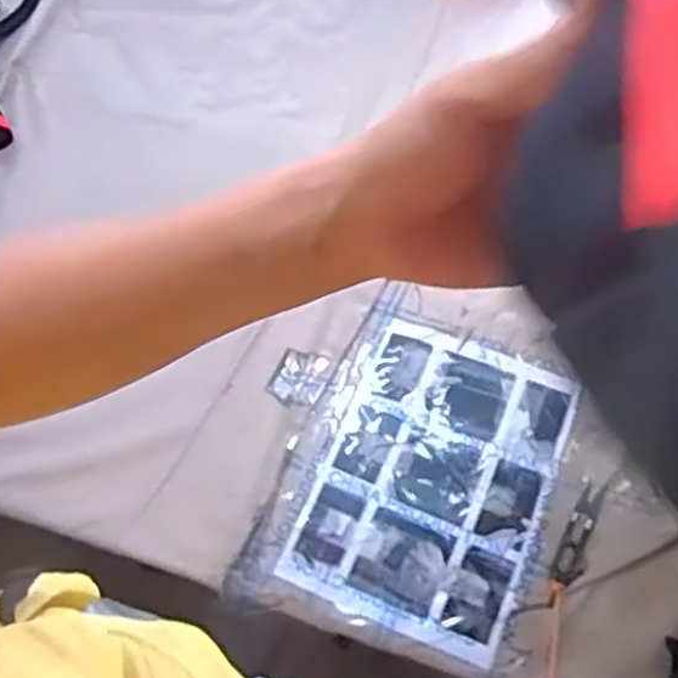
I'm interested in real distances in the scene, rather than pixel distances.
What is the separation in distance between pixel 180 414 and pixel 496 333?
33.3cm

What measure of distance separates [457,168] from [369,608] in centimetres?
51.9

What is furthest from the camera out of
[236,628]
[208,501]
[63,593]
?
[236,628]

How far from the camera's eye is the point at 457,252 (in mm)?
341

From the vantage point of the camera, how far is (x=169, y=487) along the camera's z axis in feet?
2.574

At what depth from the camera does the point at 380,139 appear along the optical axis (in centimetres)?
31.9

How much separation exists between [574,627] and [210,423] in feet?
1.261

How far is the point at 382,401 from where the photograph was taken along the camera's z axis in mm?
811

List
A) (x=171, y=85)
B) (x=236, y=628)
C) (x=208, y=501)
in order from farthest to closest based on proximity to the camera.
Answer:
1. (x=236, y=628)
2. (x=171, y=85)
3. (x=208, y=501)

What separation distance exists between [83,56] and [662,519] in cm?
86.7

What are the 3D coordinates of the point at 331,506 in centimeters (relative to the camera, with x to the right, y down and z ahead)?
(-0.7, 15.7, 77.0)

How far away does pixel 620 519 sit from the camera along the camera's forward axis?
0.744 m

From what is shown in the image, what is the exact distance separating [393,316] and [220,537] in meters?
0.281

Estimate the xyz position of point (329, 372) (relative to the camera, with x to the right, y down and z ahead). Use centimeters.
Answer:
(-0.9, 3.4, 82.6)

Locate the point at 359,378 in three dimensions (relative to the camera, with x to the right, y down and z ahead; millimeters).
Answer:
(20, 40, 824)

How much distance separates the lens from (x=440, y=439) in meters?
0.791

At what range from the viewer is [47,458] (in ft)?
2.680

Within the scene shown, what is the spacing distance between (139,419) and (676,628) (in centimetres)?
53.6

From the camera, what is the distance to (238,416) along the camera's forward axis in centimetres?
81.0

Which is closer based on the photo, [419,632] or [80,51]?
[419,632]

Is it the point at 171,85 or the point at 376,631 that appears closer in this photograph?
the point at 376,631

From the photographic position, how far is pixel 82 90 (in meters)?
1.009

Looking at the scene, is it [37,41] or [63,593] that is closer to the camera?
[63,593]
